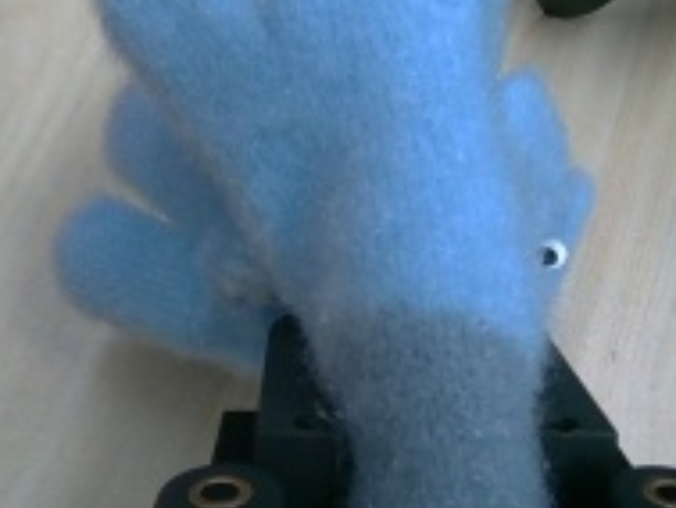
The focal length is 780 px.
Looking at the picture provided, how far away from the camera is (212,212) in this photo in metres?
0.101

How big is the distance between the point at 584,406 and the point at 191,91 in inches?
2.33

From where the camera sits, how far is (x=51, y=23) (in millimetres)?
172

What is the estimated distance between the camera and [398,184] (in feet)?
0.286

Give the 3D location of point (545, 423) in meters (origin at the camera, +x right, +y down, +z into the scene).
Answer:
(0.022, 0.018, 0.082)

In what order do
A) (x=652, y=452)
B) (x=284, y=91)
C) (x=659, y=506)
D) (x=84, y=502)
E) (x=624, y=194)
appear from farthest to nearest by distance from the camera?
(x=624, y=194), (x=652, y=452), (x=84, y=502), (x=284, y=91), (x=659, y=506)

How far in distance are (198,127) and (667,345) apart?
4.31 inches

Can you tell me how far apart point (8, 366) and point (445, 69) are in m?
0.091

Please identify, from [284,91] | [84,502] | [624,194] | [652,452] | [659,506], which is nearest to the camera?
[659,506]

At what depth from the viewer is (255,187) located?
3.70 inches

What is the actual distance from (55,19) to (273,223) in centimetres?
10.7

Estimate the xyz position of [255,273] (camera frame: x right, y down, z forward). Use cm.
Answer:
(-1.0, 0.3, 9.5)

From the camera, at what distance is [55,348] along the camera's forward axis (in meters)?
0.138

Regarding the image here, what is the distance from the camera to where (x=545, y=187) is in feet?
0.355

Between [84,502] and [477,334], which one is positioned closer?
[477,334]

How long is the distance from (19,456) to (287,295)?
0.219 ft

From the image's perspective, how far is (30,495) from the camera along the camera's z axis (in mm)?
125

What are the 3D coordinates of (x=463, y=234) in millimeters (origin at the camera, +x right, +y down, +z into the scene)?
(14, -2, 86)

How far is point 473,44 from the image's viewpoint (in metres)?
0.098

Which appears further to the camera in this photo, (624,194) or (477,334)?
(624,194)

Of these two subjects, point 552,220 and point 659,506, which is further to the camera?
point 552,220

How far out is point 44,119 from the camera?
16.0 centimetres
